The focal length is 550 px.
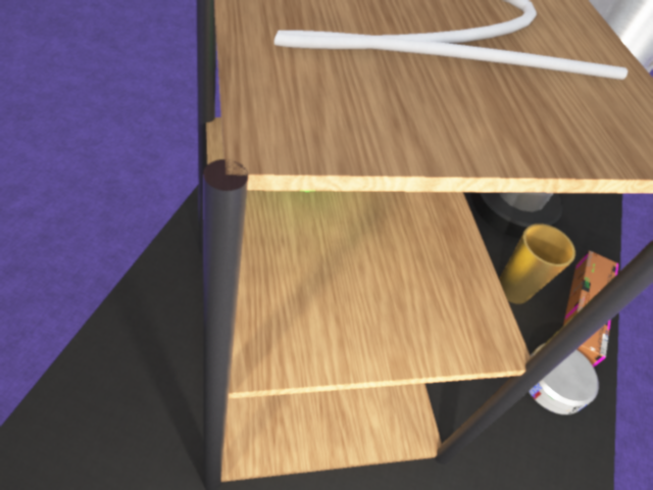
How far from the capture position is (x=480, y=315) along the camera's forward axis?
464 mm

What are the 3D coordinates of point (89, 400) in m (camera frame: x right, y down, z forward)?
(-0.254, 0.167, 0.585)

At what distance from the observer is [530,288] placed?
0.731 meters

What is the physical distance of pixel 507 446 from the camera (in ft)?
2.087

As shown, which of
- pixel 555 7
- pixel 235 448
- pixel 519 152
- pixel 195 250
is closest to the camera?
pixel 519 152

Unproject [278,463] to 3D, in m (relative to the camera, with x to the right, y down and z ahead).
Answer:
(-0.051, 0.229, 0.571)

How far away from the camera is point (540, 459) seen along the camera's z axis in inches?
24.93

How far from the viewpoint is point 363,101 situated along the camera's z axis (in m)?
0.259

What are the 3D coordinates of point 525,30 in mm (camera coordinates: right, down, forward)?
(122, -131, 332)

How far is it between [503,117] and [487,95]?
18mm

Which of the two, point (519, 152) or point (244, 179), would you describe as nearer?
point (244, 179)

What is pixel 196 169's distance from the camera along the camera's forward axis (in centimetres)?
191.9

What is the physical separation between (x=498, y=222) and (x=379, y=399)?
0.358 meters

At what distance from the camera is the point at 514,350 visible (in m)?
0.449

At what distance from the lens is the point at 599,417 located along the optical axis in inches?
26.82

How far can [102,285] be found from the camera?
1576 mm

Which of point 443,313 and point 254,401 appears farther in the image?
point 254,401

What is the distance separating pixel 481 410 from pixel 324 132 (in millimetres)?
368

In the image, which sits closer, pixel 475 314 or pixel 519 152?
pixel 519 152

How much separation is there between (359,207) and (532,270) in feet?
1.000

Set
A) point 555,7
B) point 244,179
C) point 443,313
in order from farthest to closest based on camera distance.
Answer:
point 443,313
point 555,7
point 244,179

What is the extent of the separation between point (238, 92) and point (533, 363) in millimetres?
317

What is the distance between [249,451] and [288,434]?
0.045 meters
